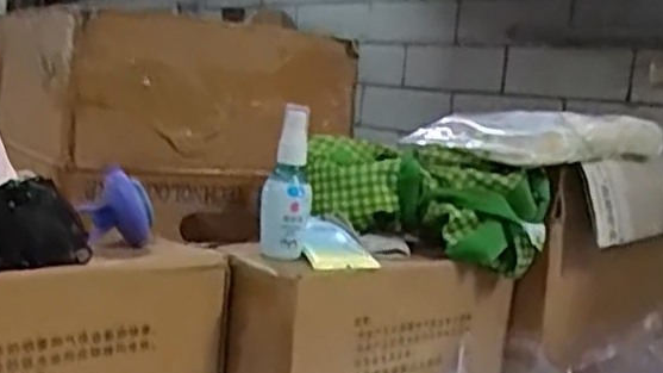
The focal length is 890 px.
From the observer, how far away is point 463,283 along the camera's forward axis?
77.5 cm

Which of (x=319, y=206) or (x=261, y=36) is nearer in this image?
(x=319, y=206)

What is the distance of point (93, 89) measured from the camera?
900 mm

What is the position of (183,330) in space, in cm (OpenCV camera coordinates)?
(-11.0, 10.8, 66.1)

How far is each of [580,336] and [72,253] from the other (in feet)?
1.690

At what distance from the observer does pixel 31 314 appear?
57.0 cm

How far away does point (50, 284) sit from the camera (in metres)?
0.584

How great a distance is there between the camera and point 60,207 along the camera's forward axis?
1.966 ft

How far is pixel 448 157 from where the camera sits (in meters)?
0.809

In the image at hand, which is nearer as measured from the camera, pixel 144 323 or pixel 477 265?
pixel 144 323

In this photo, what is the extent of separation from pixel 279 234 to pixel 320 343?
0.304 ft

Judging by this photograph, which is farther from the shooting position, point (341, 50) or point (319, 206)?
point (341, 50)

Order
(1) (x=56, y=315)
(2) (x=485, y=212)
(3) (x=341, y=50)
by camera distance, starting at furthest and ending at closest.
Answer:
(3) (x=341, y=50) → (2) (x=485, y=212) → (1) (x=56, y=315)

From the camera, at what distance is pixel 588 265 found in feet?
2.791

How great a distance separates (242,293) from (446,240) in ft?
0.640

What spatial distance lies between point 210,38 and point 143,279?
0.346m

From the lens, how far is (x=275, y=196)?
2.269 feet

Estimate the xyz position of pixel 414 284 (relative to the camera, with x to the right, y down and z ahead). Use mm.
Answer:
(69, 81, 738)

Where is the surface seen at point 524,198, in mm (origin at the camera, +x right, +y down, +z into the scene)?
(169, 10, 791)

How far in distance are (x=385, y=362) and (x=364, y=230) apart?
142 mm

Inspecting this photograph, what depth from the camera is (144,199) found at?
69.9 cm

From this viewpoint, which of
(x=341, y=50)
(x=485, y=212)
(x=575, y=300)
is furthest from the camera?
(x=341, y=50)

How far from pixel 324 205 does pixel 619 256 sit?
0.980ft
